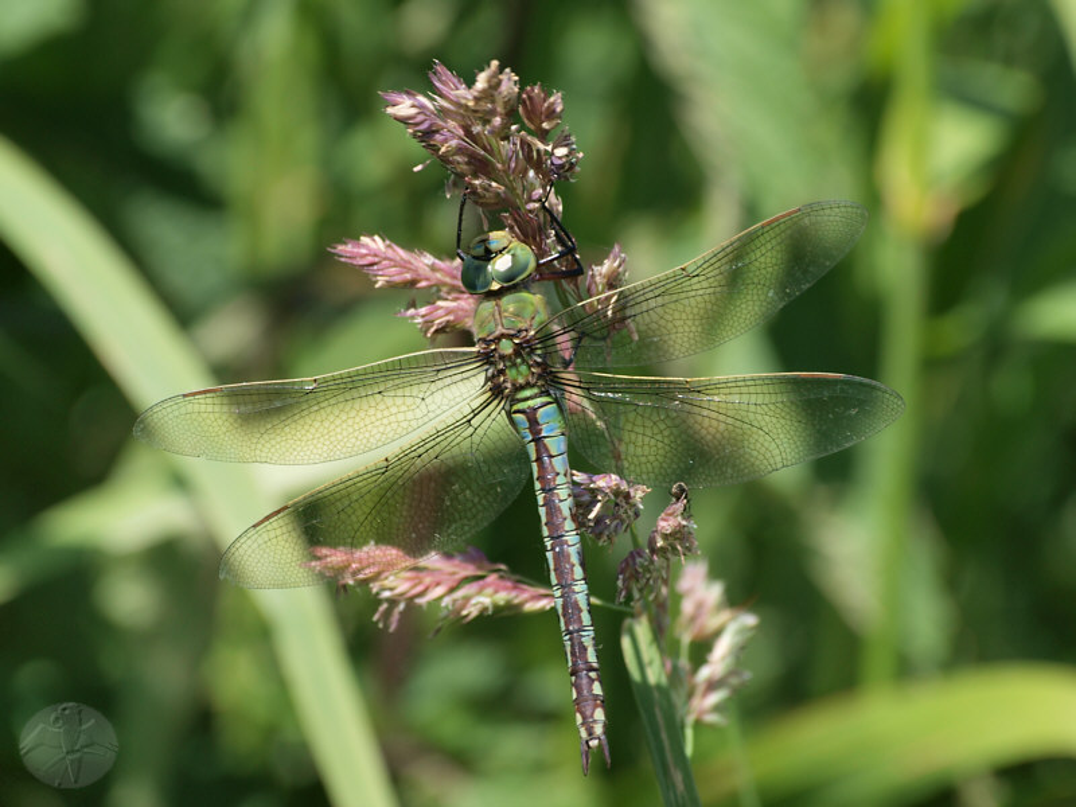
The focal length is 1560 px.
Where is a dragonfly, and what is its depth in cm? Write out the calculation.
Position in the image: (533, 417)
Opposite edges: (151, 444), (882, 385)
Size in pixels = sqrt((882 - 151)^2 + (444 - 385)^2) = 733 px
Actual size: about 10.1 cm
Distance = focal length * actual size / size in pixels = 1560 * 10.1 / 733 = 21.5 cm
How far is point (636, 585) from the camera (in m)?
0.170
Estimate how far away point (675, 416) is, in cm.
21.2
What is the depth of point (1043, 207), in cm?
31.6
